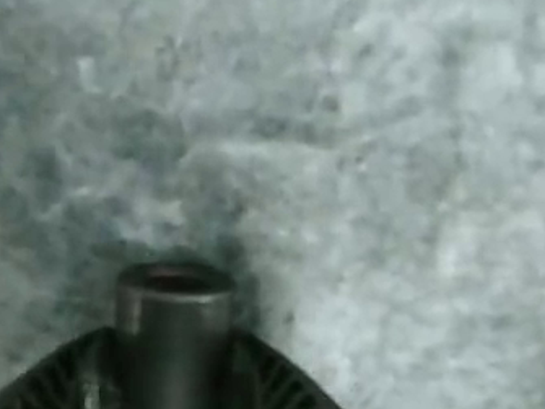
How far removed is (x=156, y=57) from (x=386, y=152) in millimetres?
37

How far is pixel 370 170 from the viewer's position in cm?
10.9

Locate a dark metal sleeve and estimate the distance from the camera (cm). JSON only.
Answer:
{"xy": [168, 373], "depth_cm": 10.4}

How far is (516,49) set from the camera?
105 mm

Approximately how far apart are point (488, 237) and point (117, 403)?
0.196ft

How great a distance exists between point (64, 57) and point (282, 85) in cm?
3.3

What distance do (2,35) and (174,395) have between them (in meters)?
0.060

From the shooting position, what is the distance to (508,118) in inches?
4.20

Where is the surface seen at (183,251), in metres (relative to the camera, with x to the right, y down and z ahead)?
(-0.014, 0.007, 0.114)

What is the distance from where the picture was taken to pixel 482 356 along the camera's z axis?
11.4 centimetres

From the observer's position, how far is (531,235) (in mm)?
110

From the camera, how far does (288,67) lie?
0.353ft

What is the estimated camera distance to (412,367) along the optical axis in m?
0.115

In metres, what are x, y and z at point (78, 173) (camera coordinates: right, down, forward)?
(-0.030, -0.005, 0.113)

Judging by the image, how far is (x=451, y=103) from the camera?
4.20 inches
